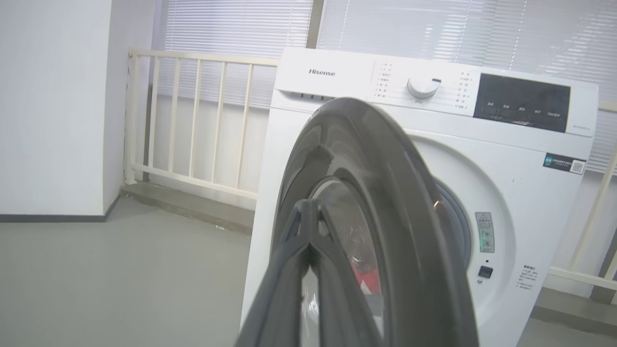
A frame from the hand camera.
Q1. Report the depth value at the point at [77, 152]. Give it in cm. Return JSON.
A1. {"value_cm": 93.4}

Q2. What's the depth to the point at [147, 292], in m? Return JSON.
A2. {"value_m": 0.738}

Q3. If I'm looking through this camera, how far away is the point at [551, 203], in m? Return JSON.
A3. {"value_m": 0.370}

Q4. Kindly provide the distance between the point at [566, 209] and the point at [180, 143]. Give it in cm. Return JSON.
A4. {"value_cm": 146.0}

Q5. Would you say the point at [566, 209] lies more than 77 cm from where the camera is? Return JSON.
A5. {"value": false}

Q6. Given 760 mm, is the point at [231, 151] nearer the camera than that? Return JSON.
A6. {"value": false}

